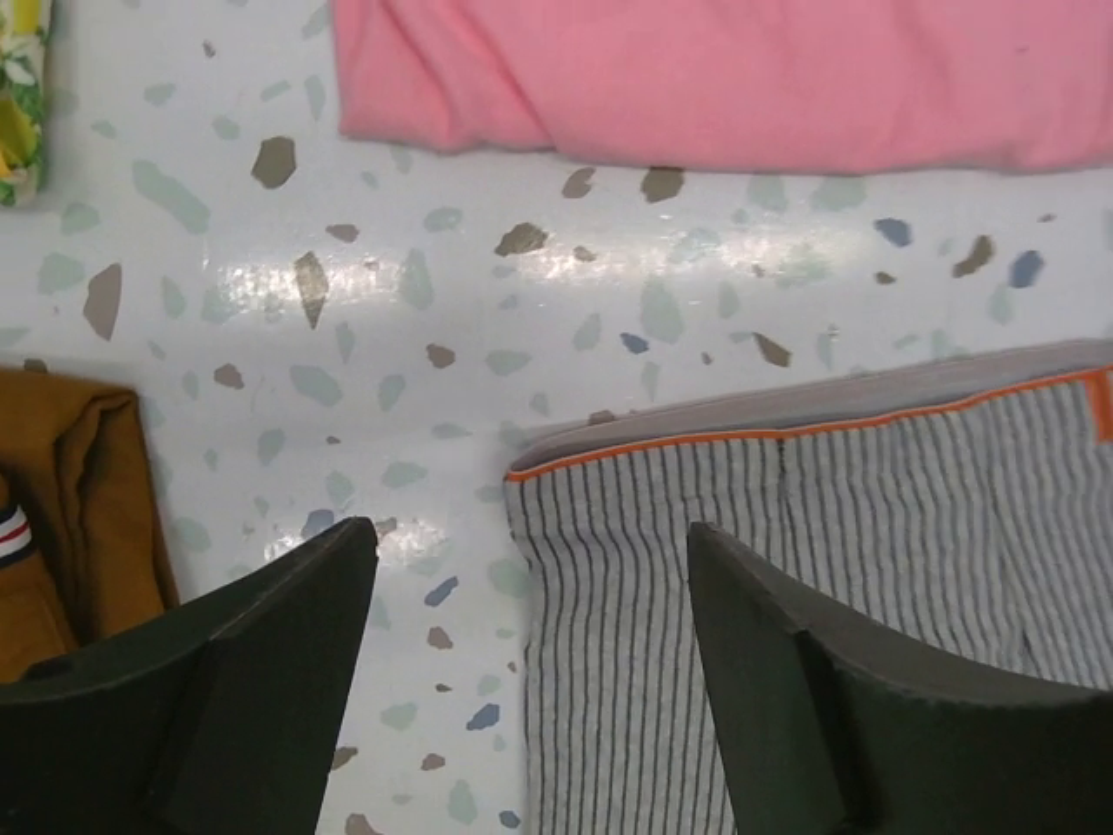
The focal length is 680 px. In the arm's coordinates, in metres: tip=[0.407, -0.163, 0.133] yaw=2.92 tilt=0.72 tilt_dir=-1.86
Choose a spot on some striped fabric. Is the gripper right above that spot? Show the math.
Striped fabric: pixel (957, 522)
Where the gripper would land: (523, 450)
Offset right in the image ~ 0.180 m
Offset up in the image ~ -0.031 m
Image right, in the arm's axes = (cos(yaw), sin(yaw)) = (cos(2.92), sin(2.92)) = (-0.976, 0.220)
Image up, in the arm's axes = (-sin(yaw), cos(yaw)) = (-0.220, -0.976)
Move = offset right * image right + offset up * image up = 0.180 * (-0.976, 0.220) + (-0.031) * (-0.220, -0.976) = (-0.169, 0.070) m
New position = tip + move = (0.407, -0.163) + (-0.169, 0.070) = (0.238, -0.093) m
Distance to move = sqrt((-0.169)**2 + 0.070**2) = 0.183 m
Lined up (within 0.02 m)? 0.183 >= 0.02, so no
